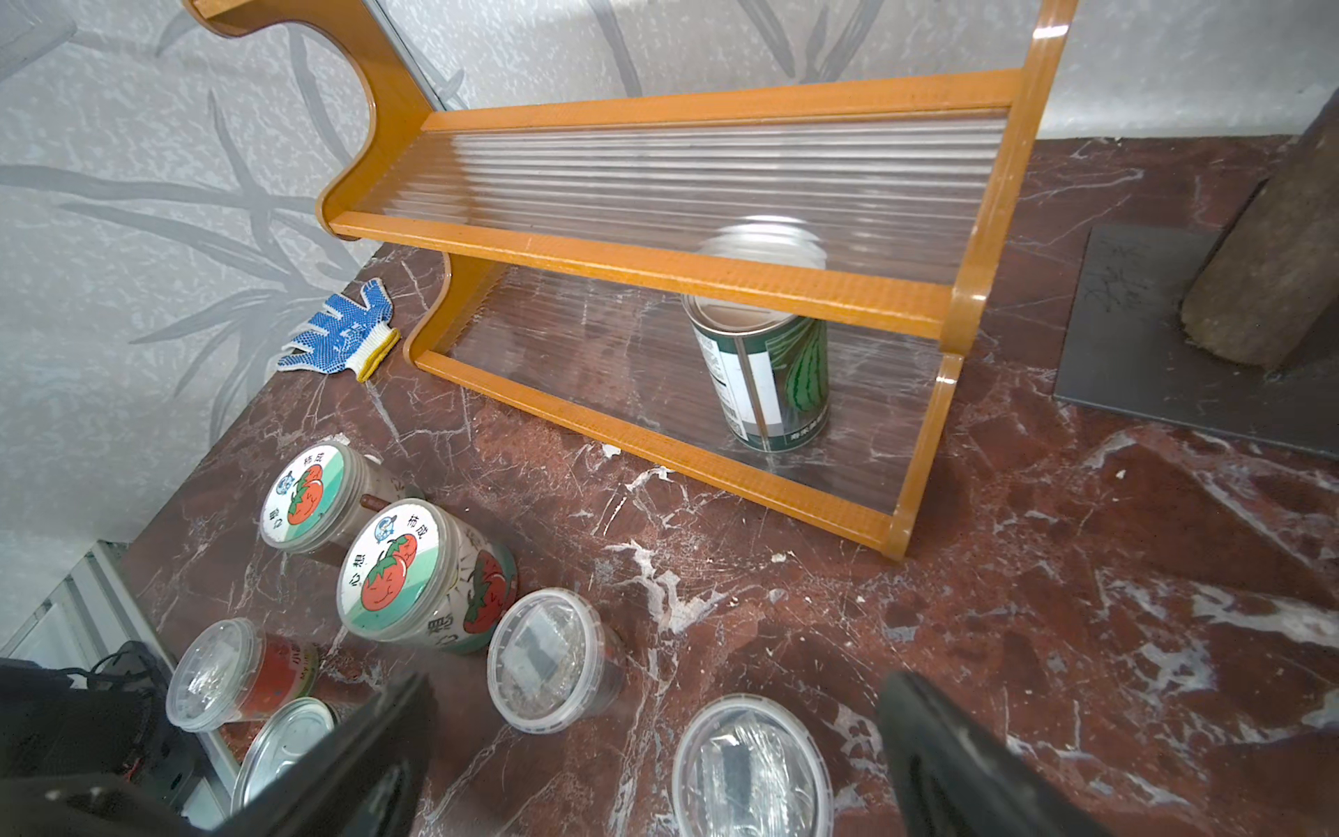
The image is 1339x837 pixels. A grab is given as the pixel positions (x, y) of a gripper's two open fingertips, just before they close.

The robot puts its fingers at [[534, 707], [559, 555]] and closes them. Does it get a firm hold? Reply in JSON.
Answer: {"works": false, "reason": "finger_hits_object"}

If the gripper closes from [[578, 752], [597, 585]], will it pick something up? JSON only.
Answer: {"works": true}

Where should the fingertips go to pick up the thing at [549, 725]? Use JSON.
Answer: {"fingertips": [[547, 753], [587, 582]]}

